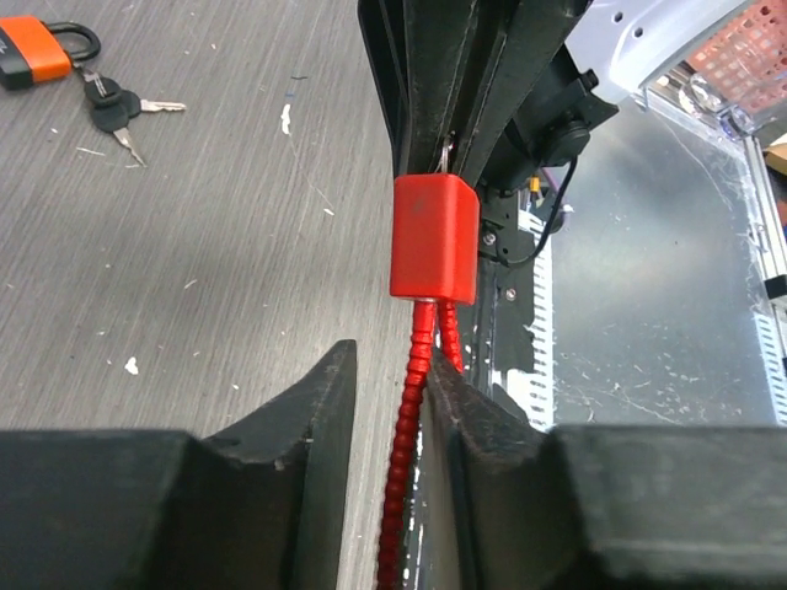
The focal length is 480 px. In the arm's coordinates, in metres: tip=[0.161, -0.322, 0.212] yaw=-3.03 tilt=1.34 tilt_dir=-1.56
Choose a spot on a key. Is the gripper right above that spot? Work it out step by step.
Key: pixel (111, 119)
Going straight down, the gripper lands at: (386, 352)
Offset right in the picture ≈ -0.136 m
Offset up in the picture ≈ 0.205 m
Picture right, in the arm's axes = (cos(yaw), sin(yaw)) = (cos(-3.03), sin(-3.03)) = (-0.994, -0.111)
Picture up, in the arm's axes = (-sin(yaw), cos(yaw)) = (0.111, -0.994)
Move = offset right * picture right + offset up * picture up = -0.136 * (-0.994, -0.111) + 0.205 * (0.111, -0.994) = (0.158, -0.189) m
New position = tip + move = (0.161, -0.322) + (0.158, -0.189) = (0.319, -0.511) m
Length of the move = sqrt(0.158^2 + (-0.189)^2) = 0.246 m
Lined up (within 0.02 m)? 0.246 >= 0.02, so no
